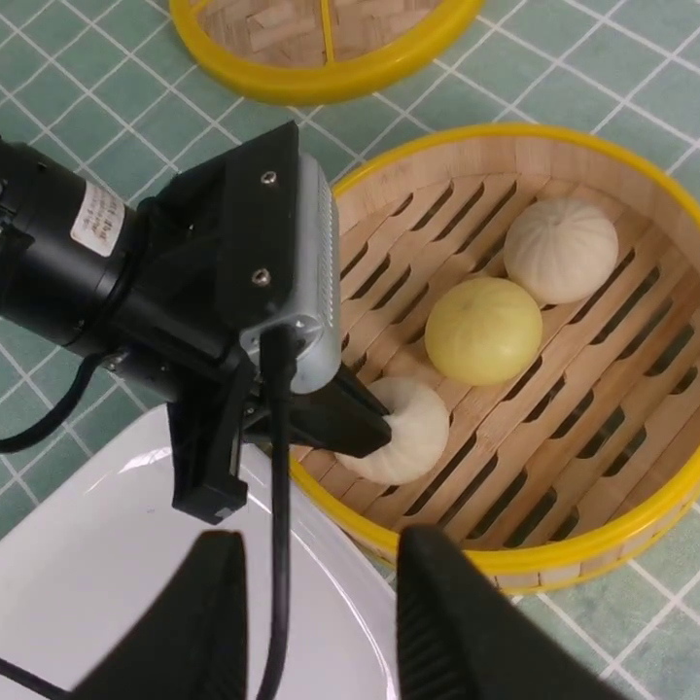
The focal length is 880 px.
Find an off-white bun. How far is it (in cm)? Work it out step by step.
Position in the image: (403, 460)
Edges: (378, 482), (422, 383)
Size in the image = √((422 - 378)² + (482 - 383)²) = 108 px
Actual size ≈ 5.1 cm
Depth = focal length · actual size / size in the image = 880 · 5.1 / 108 = 41.6 cm
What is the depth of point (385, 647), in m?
0.409
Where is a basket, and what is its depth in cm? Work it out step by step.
Position in the image: (296, 52)
Edges: (191, 52), (440, 52)
Size in the image = 440 - 191 = 249 px
Actual size ≈ 16.7 cm
Depth = focal length · actual size / size in the image = 880 · 16.7 / 249 = 59.0 cm
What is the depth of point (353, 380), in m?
0.378
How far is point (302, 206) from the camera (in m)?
0.280
